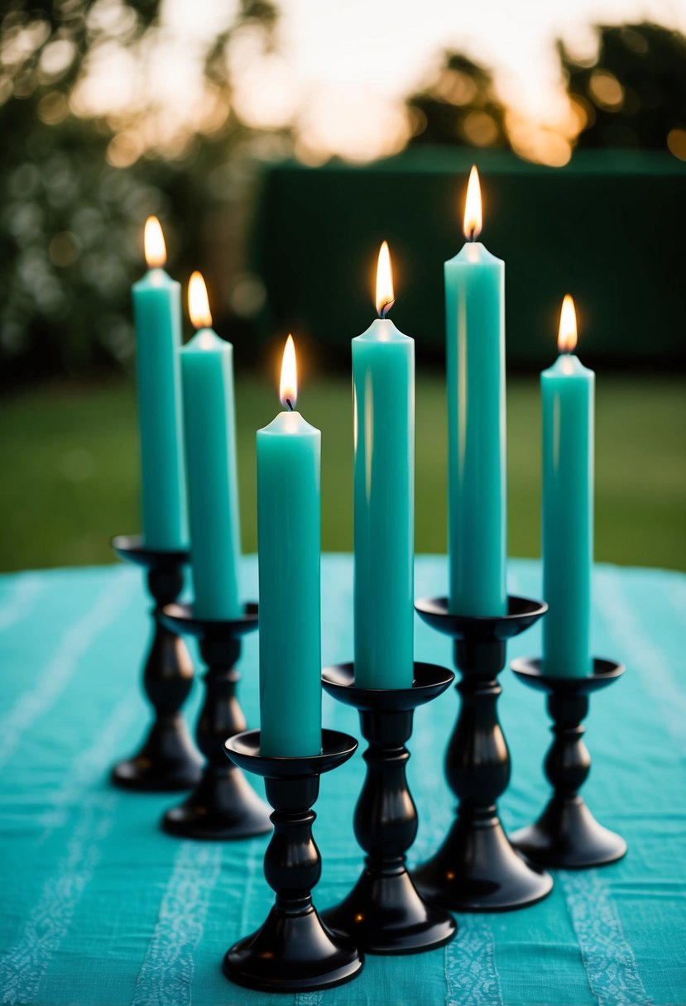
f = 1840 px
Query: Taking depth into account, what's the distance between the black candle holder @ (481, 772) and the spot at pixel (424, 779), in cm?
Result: 13.6 cm
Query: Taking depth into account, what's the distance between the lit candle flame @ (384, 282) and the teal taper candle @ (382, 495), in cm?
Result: 8.1 cm
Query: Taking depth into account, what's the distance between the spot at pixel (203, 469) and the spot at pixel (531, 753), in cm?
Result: 22.6 cm
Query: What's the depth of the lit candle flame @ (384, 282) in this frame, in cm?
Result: I'd say 68.8 cm.
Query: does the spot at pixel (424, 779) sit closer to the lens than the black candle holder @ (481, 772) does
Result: Nope
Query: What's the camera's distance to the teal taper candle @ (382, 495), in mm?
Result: 676 mm or so.
